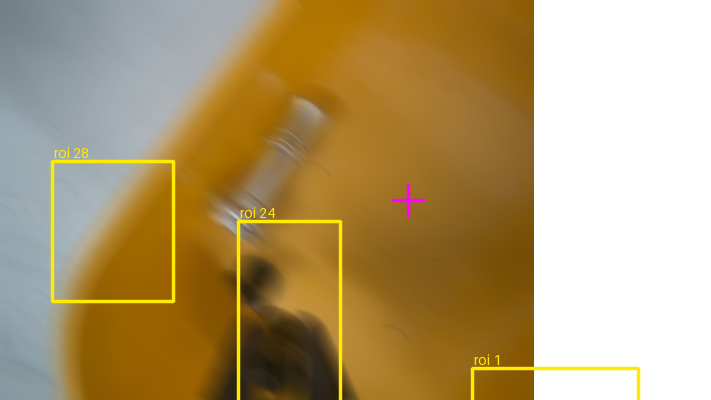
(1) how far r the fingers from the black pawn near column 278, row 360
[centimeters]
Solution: 1.2 cm
